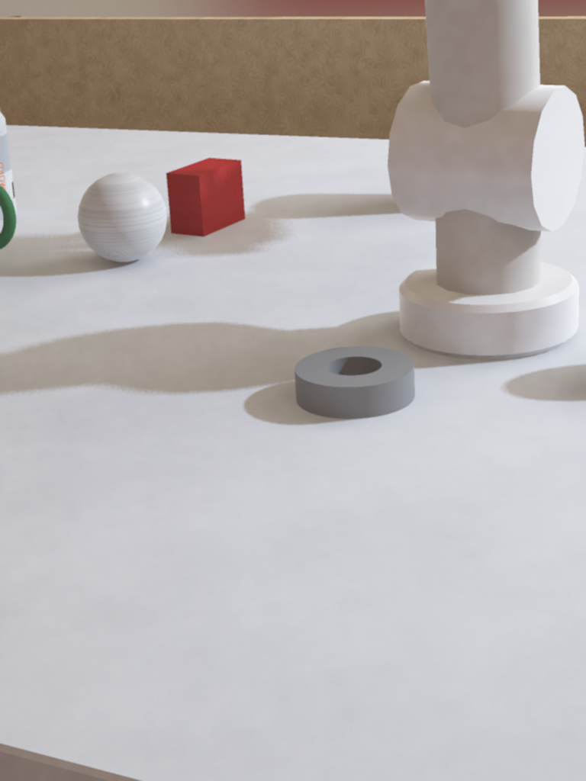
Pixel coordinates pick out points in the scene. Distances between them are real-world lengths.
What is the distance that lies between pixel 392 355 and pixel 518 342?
0.09 m

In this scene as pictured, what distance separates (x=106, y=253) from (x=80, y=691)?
606mm

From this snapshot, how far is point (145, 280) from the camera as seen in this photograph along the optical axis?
108.6cm

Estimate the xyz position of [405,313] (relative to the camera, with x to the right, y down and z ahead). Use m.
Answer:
(0.071, -0.048, 0.909)

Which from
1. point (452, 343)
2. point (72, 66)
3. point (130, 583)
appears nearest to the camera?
point (130, 583)

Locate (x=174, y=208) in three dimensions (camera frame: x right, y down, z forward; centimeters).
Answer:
(-9.9, -15.2, 120.4)

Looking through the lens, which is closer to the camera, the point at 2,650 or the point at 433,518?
the point at 2,650

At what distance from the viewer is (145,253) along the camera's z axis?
1125mm

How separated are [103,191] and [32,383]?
0.857ft

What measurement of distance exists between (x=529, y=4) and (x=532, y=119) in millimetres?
66

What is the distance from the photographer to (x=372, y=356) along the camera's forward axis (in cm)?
84.1

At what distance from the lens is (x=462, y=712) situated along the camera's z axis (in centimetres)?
52.8

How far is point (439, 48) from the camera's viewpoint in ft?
2.77

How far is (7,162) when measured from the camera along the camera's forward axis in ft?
4.23

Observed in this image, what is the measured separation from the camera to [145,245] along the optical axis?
1114 millimetres

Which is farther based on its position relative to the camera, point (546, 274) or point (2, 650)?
point (546, 274)

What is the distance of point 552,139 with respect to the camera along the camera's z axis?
0.85 meters

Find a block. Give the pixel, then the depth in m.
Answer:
(205,196), 1.192 m
